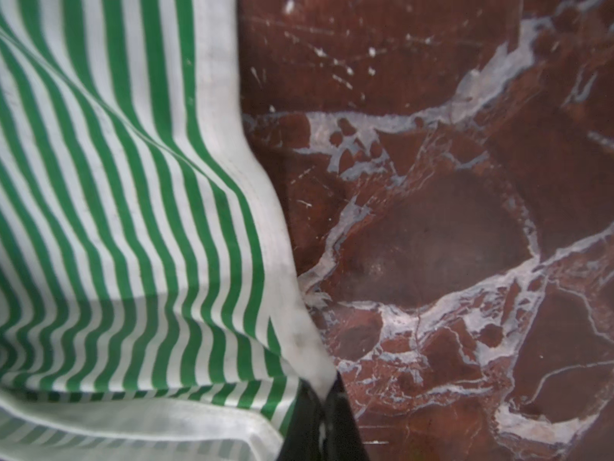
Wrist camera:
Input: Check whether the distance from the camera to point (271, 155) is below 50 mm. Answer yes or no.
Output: no
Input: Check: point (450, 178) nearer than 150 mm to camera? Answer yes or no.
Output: yes
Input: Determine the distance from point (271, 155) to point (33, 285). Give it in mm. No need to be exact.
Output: approx. 110 mm
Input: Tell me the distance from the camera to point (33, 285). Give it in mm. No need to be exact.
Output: approx. 111 mm
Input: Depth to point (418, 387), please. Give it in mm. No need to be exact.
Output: approx. 135 mm
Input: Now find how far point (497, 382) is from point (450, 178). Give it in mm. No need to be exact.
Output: approx. 111 mm
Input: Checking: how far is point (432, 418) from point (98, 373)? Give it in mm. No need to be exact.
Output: approx. 171 mm
